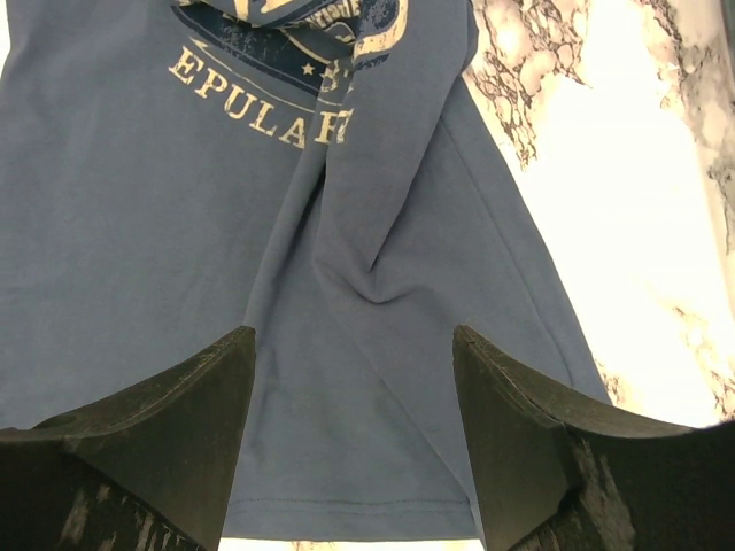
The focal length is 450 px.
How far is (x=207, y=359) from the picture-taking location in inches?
4.42

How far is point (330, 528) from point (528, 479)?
22.9 centimetres

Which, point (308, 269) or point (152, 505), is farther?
point (308, 269)

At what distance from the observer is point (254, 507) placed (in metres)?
0.271

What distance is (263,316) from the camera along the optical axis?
10.28 inches

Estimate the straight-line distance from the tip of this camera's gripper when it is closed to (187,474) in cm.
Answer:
6.8

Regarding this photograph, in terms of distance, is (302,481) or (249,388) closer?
(249,388)

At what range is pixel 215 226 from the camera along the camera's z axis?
264 mm

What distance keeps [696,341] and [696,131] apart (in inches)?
4.59

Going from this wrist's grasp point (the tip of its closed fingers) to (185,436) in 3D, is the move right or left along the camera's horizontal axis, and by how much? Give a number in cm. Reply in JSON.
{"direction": "left", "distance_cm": 3.2}

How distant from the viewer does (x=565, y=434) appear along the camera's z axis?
2.50 inches

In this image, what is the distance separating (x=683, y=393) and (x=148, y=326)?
12.35 inches

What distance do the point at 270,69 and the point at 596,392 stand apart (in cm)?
25.6

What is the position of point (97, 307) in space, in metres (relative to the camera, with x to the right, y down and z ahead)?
(-0.166, 0.018, 0.271)

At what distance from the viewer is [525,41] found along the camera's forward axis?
248 millimetres

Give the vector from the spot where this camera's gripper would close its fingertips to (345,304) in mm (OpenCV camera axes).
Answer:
(-8, -5, 103)

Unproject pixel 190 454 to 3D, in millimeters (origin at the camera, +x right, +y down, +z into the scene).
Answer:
(-38, 37, 95)

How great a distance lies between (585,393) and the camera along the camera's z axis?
0.802 ft

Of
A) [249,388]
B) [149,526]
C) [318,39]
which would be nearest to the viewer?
[149,526]

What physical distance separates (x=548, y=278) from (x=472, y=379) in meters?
0.147

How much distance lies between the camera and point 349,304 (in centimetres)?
25.2

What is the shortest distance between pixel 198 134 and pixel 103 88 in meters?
0.064

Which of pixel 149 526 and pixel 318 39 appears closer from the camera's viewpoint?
pixel 149 526

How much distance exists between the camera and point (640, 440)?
0.046m

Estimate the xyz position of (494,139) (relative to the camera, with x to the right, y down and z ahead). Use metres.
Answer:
(0.069, -0.077, 0.250)

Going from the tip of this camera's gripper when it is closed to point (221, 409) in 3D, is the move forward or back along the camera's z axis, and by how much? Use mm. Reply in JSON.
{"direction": "back", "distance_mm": 36}

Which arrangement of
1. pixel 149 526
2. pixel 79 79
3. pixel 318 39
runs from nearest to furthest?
pixel 149 526
pixel 318 39
pixel 79 79
